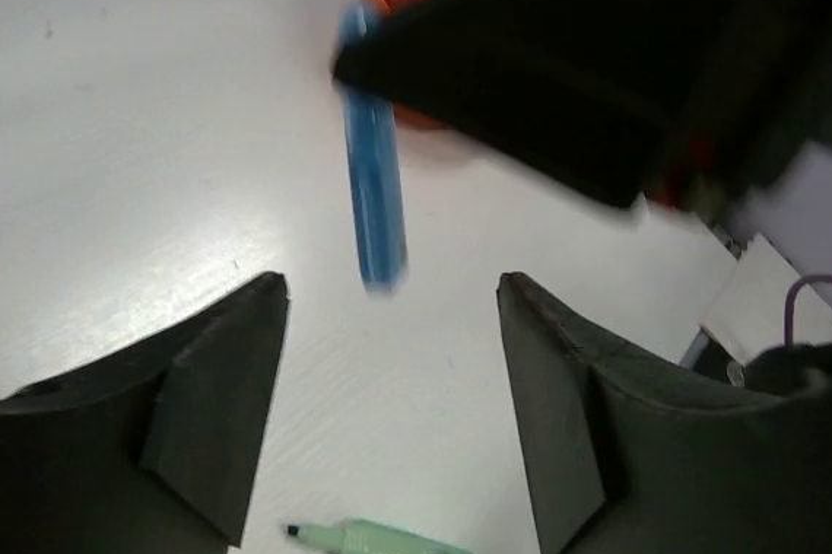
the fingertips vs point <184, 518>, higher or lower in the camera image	higher
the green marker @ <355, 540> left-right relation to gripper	left
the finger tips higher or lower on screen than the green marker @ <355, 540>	higher
